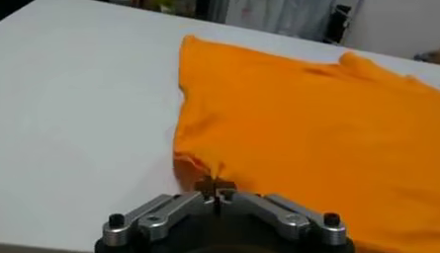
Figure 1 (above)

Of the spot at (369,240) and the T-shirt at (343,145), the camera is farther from the T-shirt at (343,145).
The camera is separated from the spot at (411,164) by 16.3 inches.
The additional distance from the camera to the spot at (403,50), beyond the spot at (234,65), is 73.3 inches.
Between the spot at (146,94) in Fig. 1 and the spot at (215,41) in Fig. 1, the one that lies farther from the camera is the spot at (215,41) in Fig. 1.
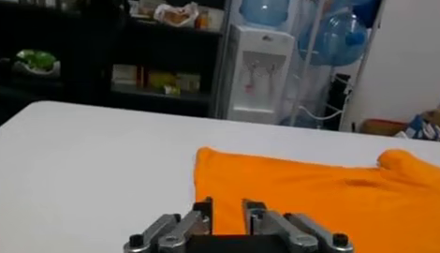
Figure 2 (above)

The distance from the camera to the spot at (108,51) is 44.5 inches.
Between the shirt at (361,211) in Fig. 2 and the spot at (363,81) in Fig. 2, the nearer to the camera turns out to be the shirt at (361,211) in Fig. 2.
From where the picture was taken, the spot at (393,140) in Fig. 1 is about 17.8 inches away.
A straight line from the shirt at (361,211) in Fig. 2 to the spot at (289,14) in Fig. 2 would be 65.7 inches long.
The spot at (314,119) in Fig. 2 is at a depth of 76.5 inches.
